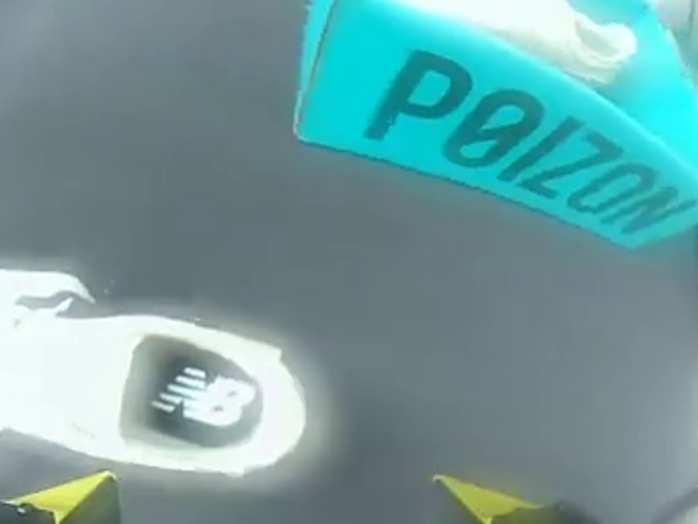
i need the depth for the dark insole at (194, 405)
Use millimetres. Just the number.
234

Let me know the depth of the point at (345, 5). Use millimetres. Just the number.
207

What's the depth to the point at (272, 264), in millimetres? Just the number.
308

